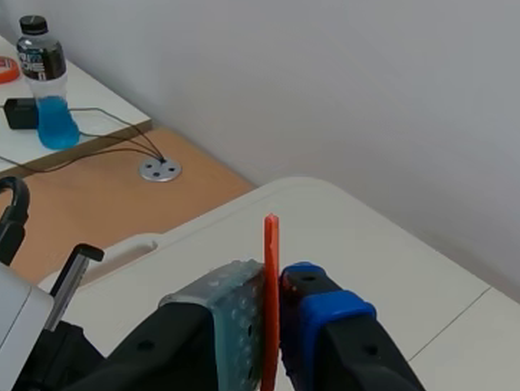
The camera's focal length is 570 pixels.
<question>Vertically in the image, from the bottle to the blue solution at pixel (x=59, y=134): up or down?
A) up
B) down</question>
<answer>B</answer>
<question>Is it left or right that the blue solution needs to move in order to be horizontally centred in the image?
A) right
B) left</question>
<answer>A</answer>
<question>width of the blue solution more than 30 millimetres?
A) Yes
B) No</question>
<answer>A</answer>
